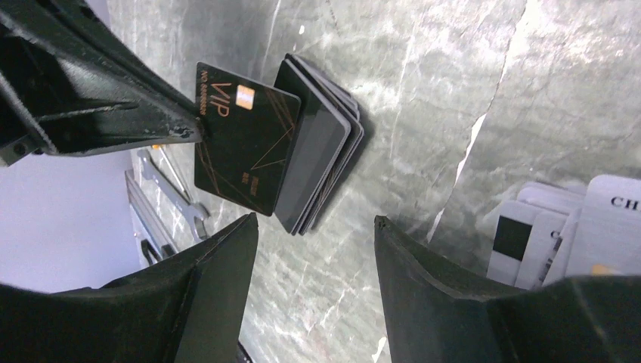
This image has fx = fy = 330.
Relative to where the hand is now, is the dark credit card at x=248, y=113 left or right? Left.
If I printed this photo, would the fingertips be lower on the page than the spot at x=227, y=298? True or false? False.
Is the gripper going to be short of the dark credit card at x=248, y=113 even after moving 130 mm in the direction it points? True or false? False.
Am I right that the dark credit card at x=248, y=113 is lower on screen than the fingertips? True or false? False.
